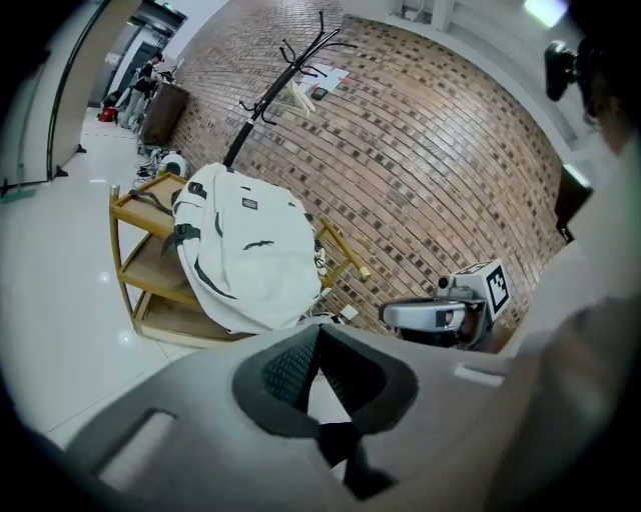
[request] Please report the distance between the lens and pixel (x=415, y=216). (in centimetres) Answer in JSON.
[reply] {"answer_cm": 73.7}
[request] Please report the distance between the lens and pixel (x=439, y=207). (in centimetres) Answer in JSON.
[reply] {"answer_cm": 68.3}
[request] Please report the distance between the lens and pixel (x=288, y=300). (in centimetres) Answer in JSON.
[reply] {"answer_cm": 30.7}
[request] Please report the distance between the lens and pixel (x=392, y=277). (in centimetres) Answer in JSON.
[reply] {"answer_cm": 84.6}
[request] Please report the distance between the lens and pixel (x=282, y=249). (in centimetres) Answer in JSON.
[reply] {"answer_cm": 35.2}
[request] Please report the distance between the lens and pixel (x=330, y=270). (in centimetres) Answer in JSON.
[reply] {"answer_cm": 96.1}
